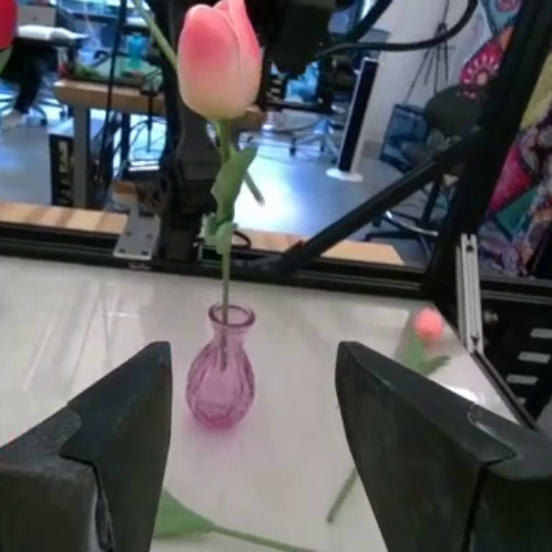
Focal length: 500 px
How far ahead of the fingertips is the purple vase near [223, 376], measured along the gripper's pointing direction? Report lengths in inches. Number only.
9.9

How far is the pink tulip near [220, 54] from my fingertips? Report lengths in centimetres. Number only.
12.8

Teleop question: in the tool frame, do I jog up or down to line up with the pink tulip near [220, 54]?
up

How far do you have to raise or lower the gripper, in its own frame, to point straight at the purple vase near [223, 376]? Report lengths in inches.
6.0 down

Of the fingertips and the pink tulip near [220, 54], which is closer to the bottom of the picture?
the fingertips

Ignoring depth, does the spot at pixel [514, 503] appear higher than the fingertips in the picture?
no

